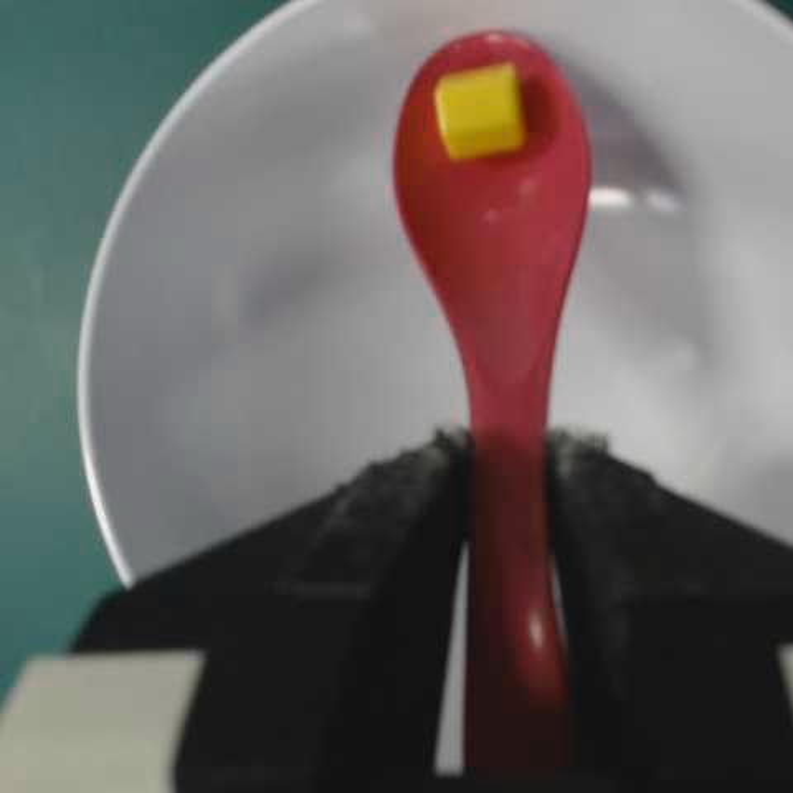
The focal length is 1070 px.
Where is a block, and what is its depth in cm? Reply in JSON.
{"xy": [479, 99], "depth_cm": 18.0}
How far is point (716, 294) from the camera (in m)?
0.231
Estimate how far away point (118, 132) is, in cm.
27.5
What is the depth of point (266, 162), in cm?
21.5
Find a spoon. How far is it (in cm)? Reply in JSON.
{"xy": [493, 223], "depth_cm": 17.9}
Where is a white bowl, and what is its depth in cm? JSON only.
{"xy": [754, 346], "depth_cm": 22.6}
